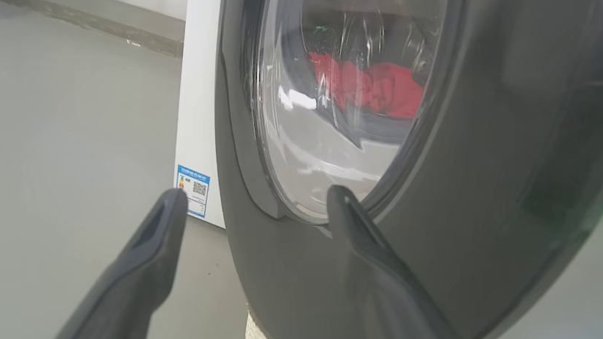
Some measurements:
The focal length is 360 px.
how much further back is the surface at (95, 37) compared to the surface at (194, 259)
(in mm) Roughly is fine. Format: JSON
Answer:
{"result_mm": 582}
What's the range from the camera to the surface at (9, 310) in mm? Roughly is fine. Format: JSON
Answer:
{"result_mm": 482}
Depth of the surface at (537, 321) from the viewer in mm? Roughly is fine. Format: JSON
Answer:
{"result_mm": 823}
